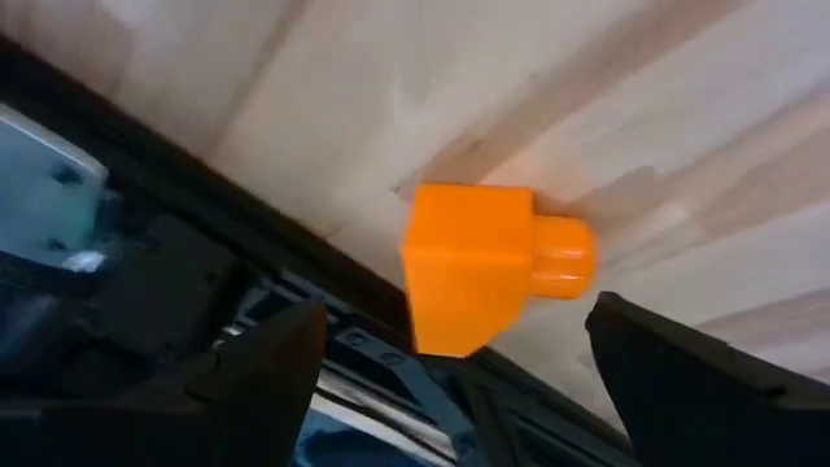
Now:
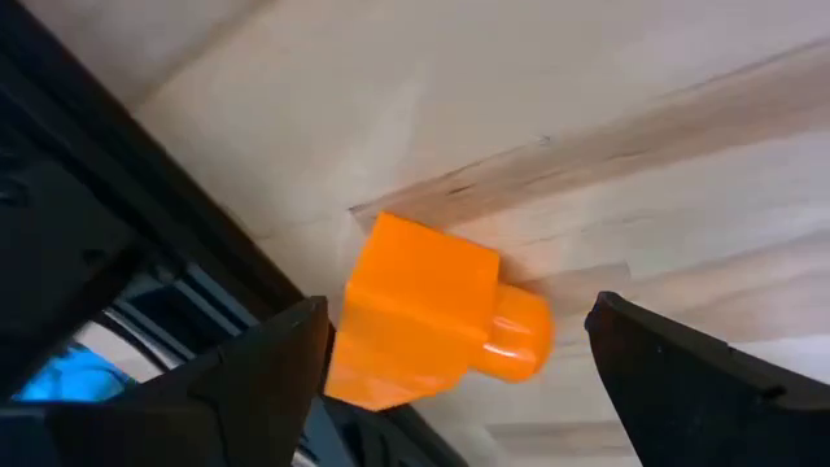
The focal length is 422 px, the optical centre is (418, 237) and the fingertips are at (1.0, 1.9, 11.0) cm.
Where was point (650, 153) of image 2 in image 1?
[631, 57]
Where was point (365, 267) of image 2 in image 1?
[413, 234]
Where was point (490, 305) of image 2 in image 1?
[530, 238]
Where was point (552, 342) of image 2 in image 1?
[598, 260]
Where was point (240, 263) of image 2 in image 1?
[319, 261]
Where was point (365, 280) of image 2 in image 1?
[416, 244]
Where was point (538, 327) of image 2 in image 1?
[582, 248]
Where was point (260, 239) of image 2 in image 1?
[329, 236]
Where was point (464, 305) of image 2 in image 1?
[503, 239]
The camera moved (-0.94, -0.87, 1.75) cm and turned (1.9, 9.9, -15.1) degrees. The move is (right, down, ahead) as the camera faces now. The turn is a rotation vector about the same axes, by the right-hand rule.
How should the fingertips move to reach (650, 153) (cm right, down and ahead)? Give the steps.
Same point in image 1: (631, 57)
Lens distortion: small
Corrected for the turn = (631, 57) rotated by (-1.9, -9.9, 15.1) degrees = (578, 133)
Disparity in x = 578 - 650 = -72 px
Pixels from centre = 578 - 418 = 160 px
Depth = (focal length * move right - pixels from centre * move ahead) / disparity = (422 * (-0.94) - 160 * 1.75) / (-72) = (-396.68 - 280) / (-72) = -676.68 / (-72) = 9.4 cm
Right of the camera = (x - centre x) * depth / focal length = (650 - 418) * 9.4 / 422 = 5.2 cm
Down from the camera = (y - centre y) * depth / focal length = (153 - 237) * 9.4 / 422 = -1.9 cm
From the fingertips = (right, down, depth) - fingertips = (5.2, -1.9, 9.4) - (1.0, 1.9, 11.0) = (4.2, -3.8, -1.6) cm
If I closed now, would that point be between the fingertips? no
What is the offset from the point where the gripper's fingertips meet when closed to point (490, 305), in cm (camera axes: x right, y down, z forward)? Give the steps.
Same point in image 1: (530, 238)
Lens distortion: small
Corrected for the turn = (530, 238) rotated by (-1.9, -9.9, 15.1) degrees = (450, 271)
Disparity in x = 450 - 490 = -40 px
Pixels from centre = 450 - 418 = 32 px
Depth = (focal length * move right - pixels from centre * move ahead) / disparity = (422 * (-0.94) - 32 * 1.75) / (-40) = (-396.68 - 56) / (-40) = -452.68 / (-40) = 11.3 cm
Right of the camera = (x - centre x) * depth / focal length = (490 - 418) * 11.3 / 422 = 1.9 cm
Down from the camera = (y - centre y) * depth / focal length = (305 - 237) * 11.3 / 422 = 1.8 cm
From the fingertips = (right, down, depth) - fingertips = (1.9, 1.8, 11.3) - (1.0, 1.9, 11.0) = (0.9, -0.1, 0.3) cm
If I closed now, would that point be between the fingertips? yes
